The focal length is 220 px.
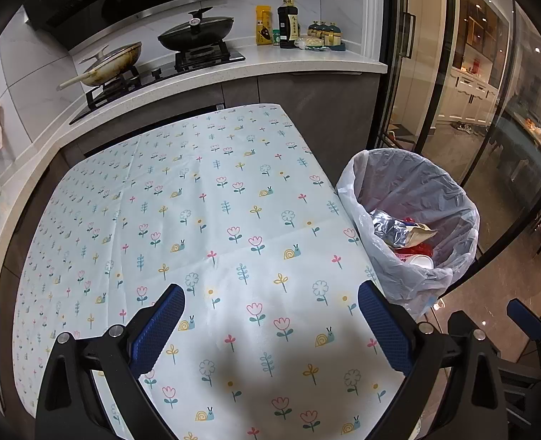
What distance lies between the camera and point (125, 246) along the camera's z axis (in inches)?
10.10

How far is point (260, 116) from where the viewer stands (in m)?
0.437

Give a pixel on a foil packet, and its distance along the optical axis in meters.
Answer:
(390, 227), 0.315 meters

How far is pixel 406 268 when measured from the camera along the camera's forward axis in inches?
8.00

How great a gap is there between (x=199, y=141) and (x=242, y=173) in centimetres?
14.7

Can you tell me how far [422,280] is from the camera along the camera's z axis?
0.201 metres

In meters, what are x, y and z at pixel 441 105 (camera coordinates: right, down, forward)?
(0.598, -0.398, 0.509)

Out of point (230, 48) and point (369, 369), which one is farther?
point (230, 48)

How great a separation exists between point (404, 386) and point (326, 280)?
17.4 cm

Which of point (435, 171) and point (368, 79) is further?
point (368, 79)

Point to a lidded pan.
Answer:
(195, 27)

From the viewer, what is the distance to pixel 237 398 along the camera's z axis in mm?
147

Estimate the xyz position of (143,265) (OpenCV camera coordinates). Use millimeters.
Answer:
(-159, 57, 237)

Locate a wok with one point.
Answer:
[108, 65]

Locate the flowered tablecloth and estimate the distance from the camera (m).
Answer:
(197, 220), 0.273 m

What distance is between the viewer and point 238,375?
0.161m

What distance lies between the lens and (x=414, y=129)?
5.265ft

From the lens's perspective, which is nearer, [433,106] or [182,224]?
[182,224]

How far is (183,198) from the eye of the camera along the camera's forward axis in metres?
0.300

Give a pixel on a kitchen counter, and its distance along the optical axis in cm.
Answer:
(304, 60), 57.7 cm

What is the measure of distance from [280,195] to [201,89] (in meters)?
0.539

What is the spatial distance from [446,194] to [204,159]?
0.442 m
